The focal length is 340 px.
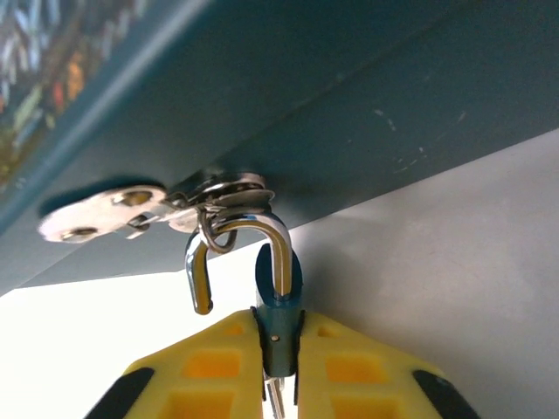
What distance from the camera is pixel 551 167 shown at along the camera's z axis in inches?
2.65

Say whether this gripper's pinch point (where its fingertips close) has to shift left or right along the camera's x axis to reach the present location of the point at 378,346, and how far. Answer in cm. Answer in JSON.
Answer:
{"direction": "right", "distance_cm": 2.0}

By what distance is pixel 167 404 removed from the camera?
0.055 m

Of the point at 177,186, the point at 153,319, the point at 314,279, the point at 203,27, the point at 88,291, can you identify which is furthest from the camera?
the point at 88,291

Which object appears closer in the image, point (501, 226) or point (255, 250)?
point (501, 226)

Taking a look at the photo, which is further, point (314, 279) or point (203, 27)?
point (314, 279)

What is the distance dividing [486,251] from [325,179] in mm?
38

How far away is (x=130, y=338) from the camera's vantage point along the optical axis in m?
0.162

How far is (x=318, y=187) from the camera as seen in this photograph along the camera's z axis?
0.254 ft

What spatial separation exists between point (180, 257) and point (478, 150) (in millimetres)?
93

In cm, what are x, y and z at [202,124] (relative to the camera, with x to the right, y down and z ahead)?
(-1.0, -1.1, 4.5)

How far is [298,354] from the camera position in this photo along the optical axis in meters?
0.076

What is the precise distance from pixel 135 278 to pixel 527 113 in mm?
159

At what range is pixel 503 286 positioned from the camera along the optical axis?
7.1 centimetres

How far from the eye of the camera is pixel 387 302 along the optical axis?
86mm

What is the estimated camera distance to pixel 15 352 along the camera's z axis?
0.885ft

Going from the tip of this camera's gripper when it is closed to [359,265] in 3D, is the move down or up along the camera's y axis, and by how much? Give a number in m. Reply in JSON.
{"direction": "up", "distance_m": 0.019}

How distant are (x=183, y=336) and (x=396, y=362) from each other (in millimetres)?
95

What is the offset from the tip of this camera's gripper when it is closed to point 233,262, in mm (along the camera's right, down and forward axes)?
(-17, -15, 28)

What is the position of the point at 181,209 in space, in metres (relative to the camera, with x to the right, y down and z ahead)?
(-0.019, 0.000, 0.067)

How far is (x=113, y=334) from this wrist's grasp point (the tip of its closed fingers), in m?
0.119

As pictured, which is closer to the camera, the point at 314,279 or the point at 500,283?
the point at 500,283

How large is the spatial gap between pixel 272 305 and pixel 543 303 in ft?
0.179

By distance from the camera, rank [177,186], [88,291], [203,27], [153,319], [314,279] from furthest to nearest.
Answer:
[88,291] > [153,319] > [314,279] > [177,186] > [203,27]

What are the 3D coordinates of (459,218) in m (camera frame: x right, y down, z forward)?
(0.041, 0.002, 0.077)

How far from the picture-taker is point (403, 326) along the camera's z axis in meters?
0.083
